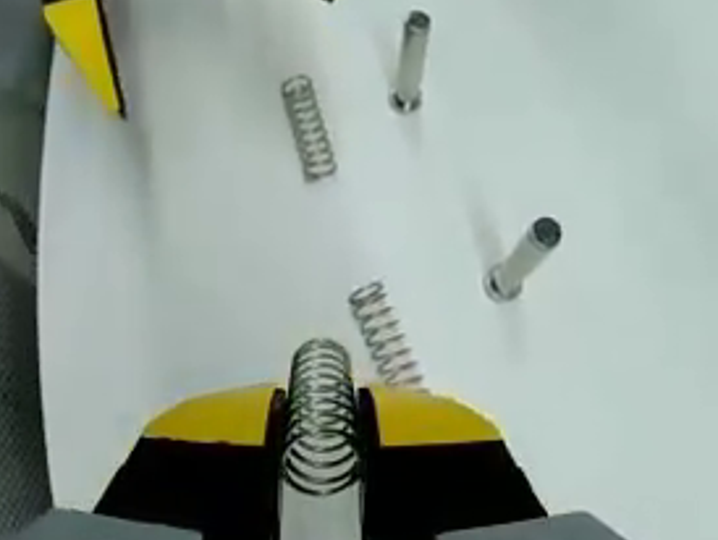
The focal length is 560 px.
What depth does the camera see the spring at (323, 460) at? (in centimetres)
12.3
